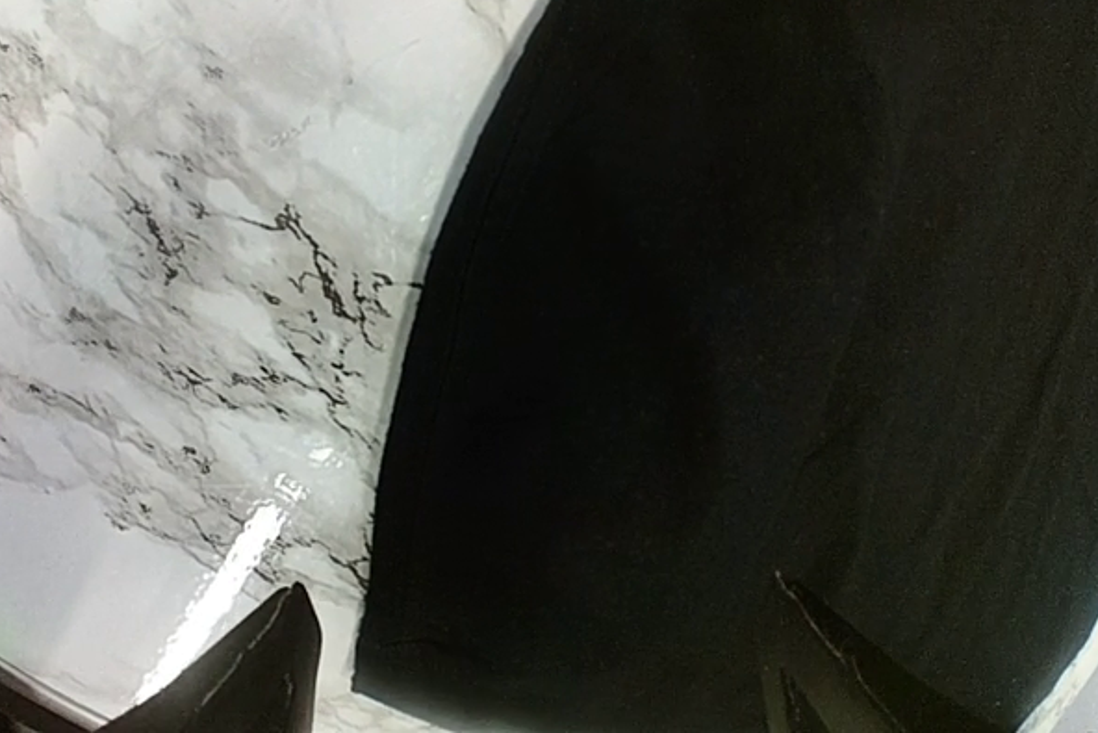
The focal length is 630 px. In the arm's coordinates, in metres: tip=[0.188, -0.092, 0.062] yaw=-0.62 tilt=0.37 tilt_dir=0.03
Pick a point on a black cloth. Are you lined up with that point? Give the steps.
Black cloth: at (766, 310)
Going straight down, the gripper lands at: (469, 473)
Gap right in the picture ≈ 0.082 m
Gap up in the picture ≈ 0.034 m
Picture right, in the arm's axes = (cos(yaw), sin(yaw)) = (cos(-0.62), sin(-0.62)) = (0.814, -0.581)
Picture up, in the arm's axes = (-sin(yaw), cos(yaw)) = (0.581, 0.814)
Move = gap right × picture right + gap up × picture up = 0.082 × (0.814, -0.581) + 0.034 × (0.581, 0.814) = (0.087, -0.020) m
Target = tip + move = (0.188, -0.092) + (0.087, -0.020) = (0.275, -0.112) m
Distance to move = √(0.087² + (-0.020)²) = 0.089 m
Lined up (within 0.02 m)? 0.089 ≥ 0.02, so no
